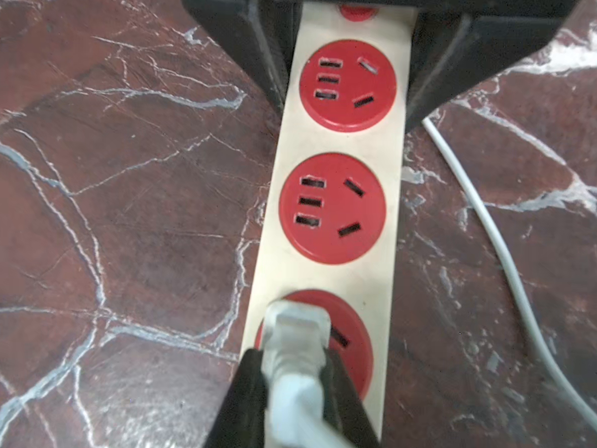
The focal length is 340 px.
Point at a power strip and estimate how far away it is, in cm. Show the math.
Location: (289, 272)
Endpoints: (265, 211), (397, 222)
Size in pixels = sqrt((397 - 265)**2 + (222 - 211)**2) = 132 px
Real size ~ 4.5 cm
Depth = focal length * real size / size in pixels = 340 * 4.5 / 132 = 11.6 cm
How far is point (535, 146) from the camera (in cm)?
15.4
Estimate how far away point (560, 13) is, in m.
0.074
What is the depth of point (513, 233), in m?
0.144
